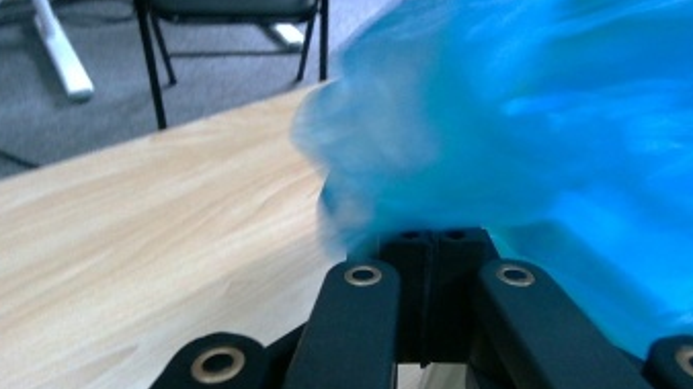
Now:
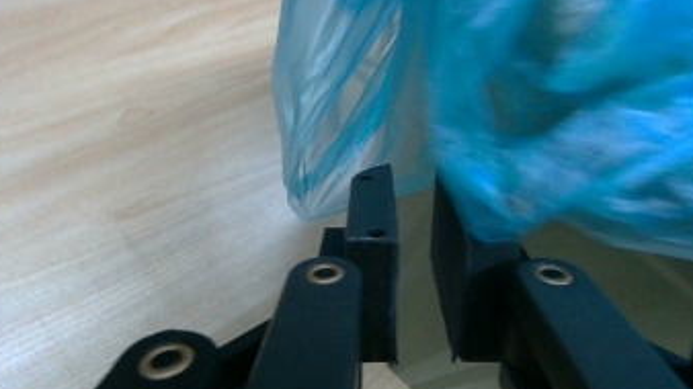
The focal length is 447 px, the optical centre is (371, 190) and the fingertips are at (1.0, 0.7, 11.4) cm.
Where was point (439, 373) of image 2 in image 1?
out of view
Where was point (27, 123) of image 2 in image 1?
[160, 303]
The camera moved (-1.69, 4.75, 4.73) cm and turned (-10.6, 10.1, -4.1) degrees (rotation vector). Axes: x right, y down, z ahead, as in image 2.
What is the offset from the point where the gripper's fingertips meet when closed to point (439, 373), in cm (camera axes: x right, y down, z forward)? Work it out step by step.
Same point in image 1: out of view, so can't triangulate
Depth by eye ≈ 20.9 cm
Right of the camera = (x - centre x) · depth / focal length = (439 - 371) · 20.9 / 447 = 3.2 cm
Down from the camera = (y - centre y) · depth / focal length = (373 - 190) · 20.9 / 447 = 8.6 cm
Offset = (right, down, depth) - fingertips = (3.2, 8.6, 20.9) - (1.0, 0.7, 11.4) = (2.2, 7.9, 9.5) cm
Would closing now pinch that exact spot? no
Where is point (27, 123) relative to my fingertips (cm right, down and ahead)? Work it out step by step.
Same point in image 1: (160, 303)
Lens distortion: small
With the camera's turn undone = (160, 303) rotated by (10.6, -10.1, 4.1) degrees = (56, 206)
Parallax in y = 206 - 123 = 83 px
Pixels from centre = 206 - 190 = 16 px
Depth = (focal length · move down - pixels from centre · move ahead) / parallax = (447 · 4.75 - 16 · 4.73) / 83 = (2123.25 - 75.68) / 83 = 2047.57 / 83 = 24.7 cm
Right of the camera ≈ -19.2 cm
Down from the camera ≈ -3.7 cm
Offset = (right, down, depth) - fingertips = (-19.2, -3.7, 24.7) - (1.0, 0.7, 11.4) = (-20.2, -4.4, 13.3) cm
Would closing now pinch that exact spot? no
